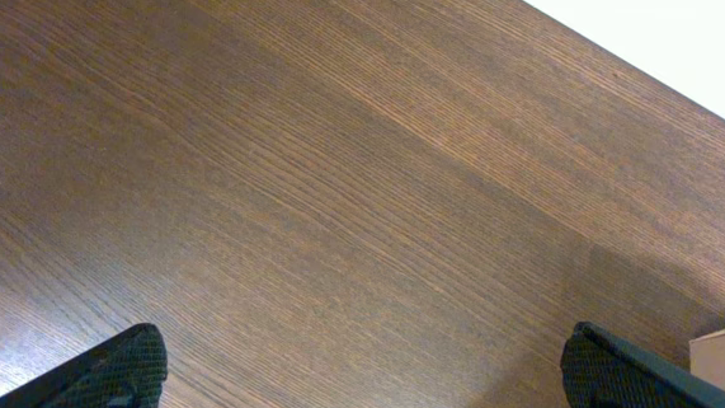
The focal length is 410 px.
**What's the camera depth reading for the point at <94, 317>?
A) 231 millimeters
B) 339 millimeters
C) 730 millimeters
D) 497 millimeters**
B

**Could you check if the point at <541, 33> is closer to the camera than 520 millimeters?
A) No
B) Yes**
B

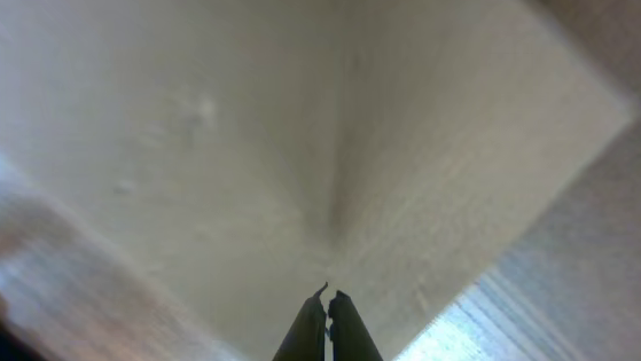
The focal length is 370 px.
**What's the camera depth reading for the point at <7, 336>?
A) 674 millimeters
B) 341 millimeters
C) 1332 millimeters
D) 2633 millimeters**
B

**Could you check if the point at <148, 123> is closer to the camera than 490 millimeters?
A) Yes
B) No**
A

